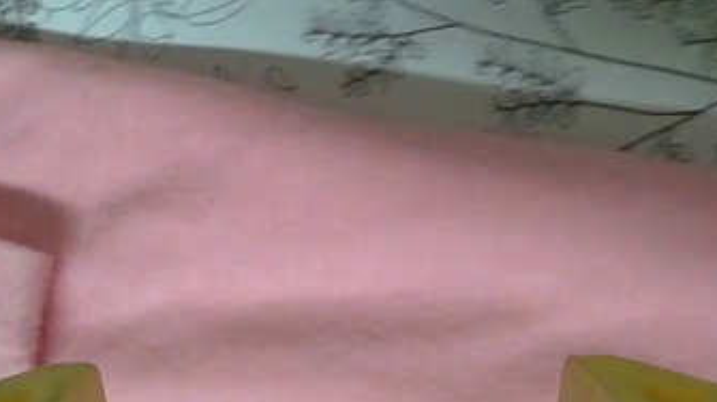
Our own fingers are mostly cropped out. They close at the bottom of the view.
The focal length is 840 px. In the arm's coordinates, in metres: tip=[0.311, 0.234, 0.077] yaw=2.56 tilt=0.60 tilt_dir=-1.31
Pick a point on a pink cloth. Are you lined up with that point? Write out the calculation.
Pink cloth: pixel (328, 311)
Where the gripper would land if lowered straight down: (476, 273)
Offset right in the image: about -0.027 m
Offset up in the image: about -0.010 m
Image right, in the arm's axes = (cos(yaw), sin(yaw)) = (cos(2.56), sin(2.56)) = (-0.836, 0.549)
Image up, in the arm's axes = (-sin(yaw), cos(yaw)) = (-0.549, -0.836)
Move = offset right * image right + offset up * image up = -0.027 * (-0.836, 0.549) + (-0.010) * (-0.549, -0.836) = (0.028, -0.006) m
Goal = tip + move = (0.311, 0.234) + (0.028, -0.006) = (0.339, 0.228) m
Length of the move = sqrt(0.028^2 + (-0.006)^2) = 0.029 m
Lined up (within 0.02 m)? 0.029 >= 0.02, so no
